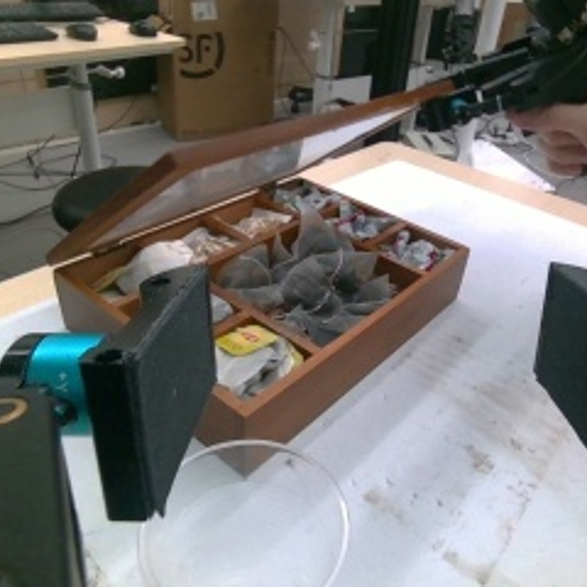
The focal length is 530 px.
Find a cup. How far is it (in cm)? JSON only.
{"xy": [248, 531], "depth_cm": 27.4}
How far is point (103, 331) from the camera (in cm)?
34.7
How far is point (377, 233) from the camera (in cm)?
46.7
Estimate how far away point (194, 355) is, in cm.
9.6
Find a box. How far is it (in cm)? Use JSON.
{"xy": [216, 86], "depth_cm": 265.8}
